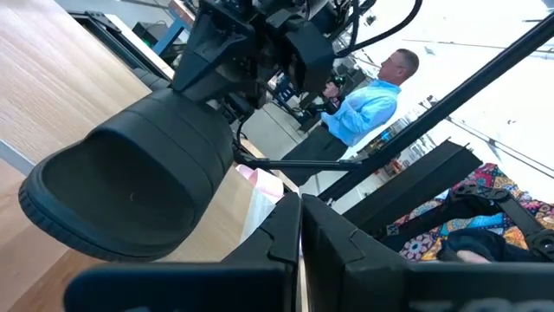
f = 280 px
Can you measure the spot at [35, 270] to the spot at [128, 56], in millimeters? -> about 546mm
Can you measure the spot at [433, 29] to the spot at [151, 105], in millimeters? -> about 4092mm
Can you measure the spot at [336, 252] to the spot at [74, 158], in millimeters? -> about 168mm
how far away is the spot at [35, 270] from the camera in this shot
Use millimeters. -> about 266mm
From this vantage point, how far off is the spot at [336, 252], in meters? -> about 0.063m
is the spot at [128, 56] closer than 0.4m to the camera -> no
